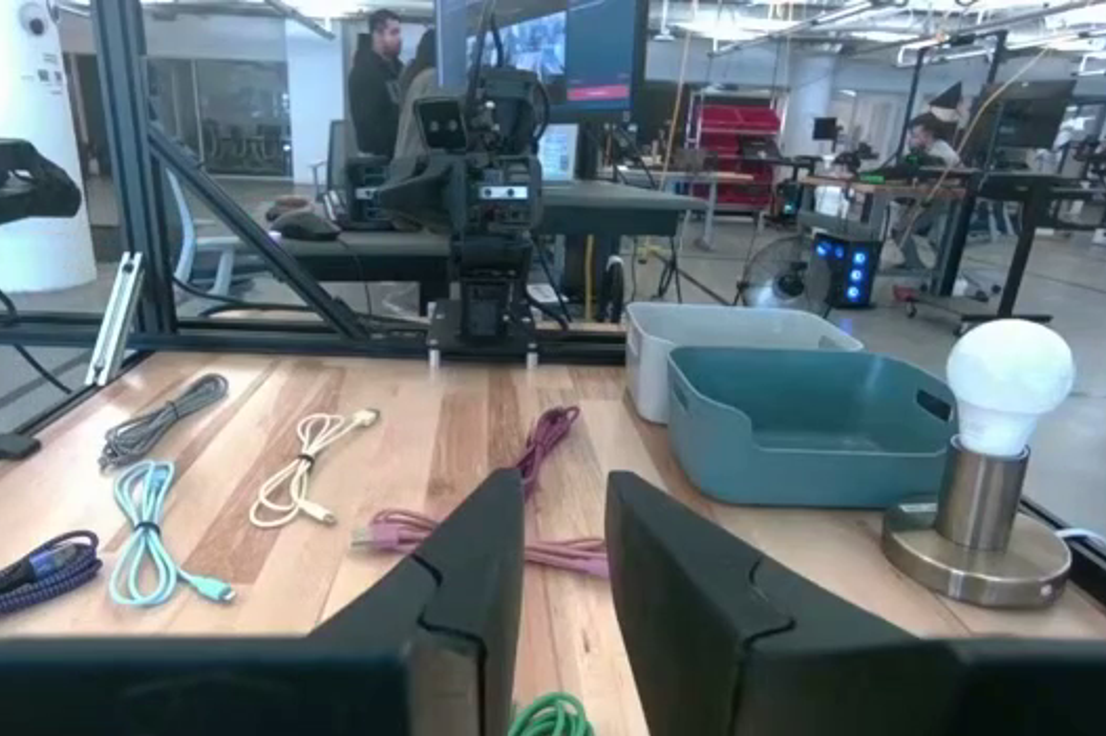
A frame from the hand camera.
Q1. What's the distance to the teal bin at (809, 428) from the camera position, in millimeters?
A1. approximately 586 millimeters

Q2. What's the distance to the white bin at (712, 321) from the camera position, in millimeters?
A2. approximately 705 millimeters

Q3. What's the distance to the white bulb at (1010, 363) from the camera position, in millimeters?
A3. approximately 368 millimeters

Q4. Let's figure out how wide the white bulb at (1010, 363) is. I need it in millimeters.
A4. approximately 71 millimeters

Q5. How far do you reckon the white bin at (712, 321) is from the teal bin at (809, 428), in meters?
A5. approximately 0.164 meters

